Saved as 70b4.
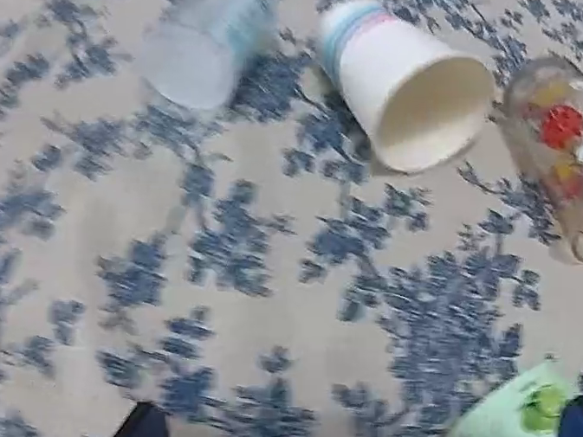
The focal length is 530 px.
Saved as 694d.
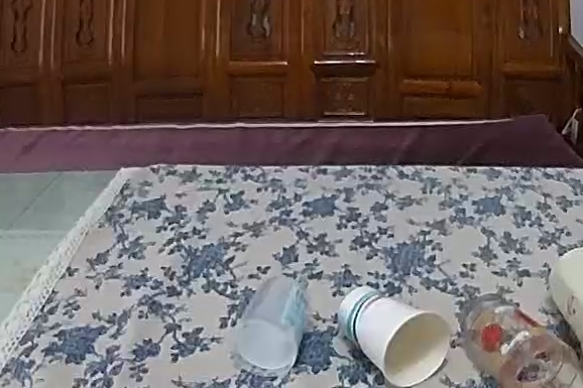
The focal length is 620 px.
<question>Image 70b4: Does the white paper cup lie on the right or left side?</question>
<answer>Right.</answer>
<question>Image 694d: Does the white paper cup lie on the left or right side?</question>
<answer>Right.</answer>
